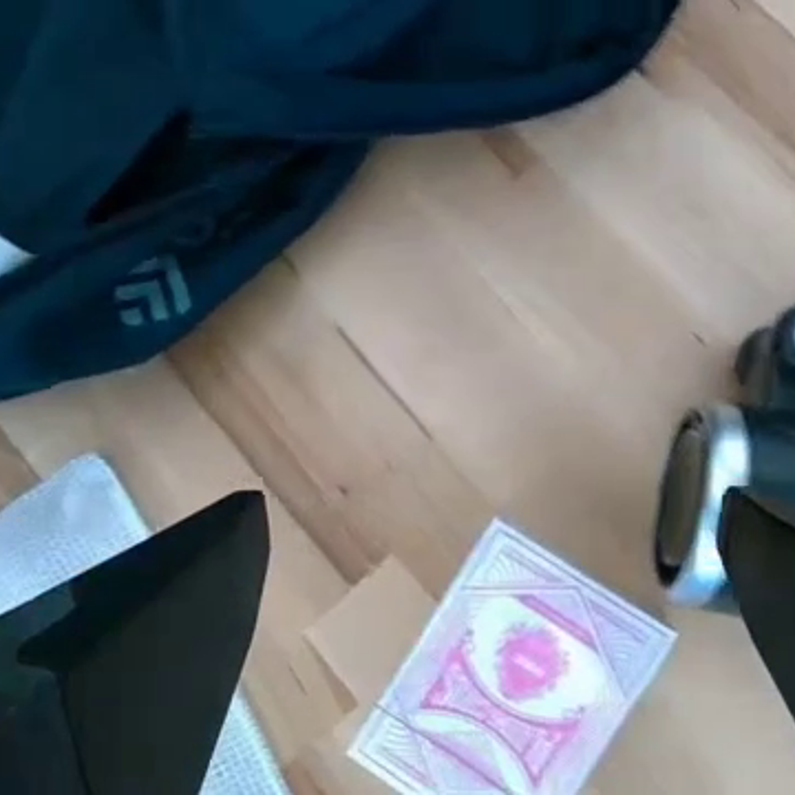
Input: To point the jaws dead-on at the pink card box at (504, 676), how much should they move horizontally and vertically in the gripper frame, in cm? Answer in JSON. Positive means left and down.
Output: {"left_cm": -1, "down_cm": 10}
